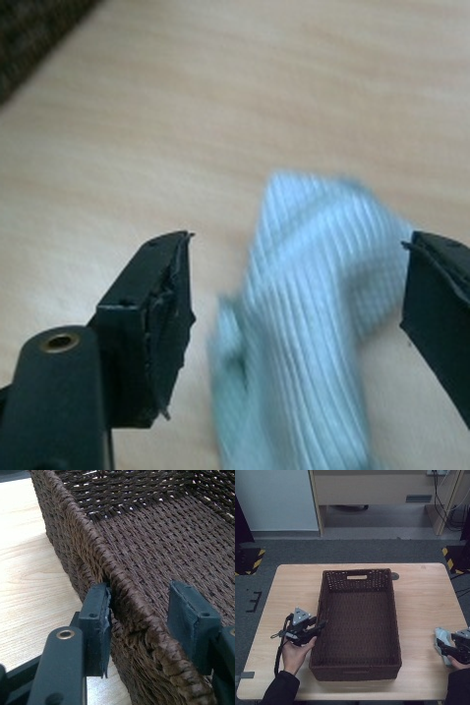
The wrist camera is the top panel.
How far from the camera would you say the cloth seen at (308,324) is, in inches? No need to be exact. 4 in
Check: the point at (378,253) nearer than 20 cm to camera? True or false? True
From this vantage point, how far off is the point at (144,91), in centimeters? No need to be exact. 22 cm
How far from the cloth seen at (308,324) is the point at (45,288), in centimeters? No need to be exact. 10 cm
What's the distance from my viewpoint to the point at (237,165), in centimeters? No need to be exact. 19 cm
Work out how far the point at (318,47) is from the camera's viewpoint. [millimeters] 232 mm
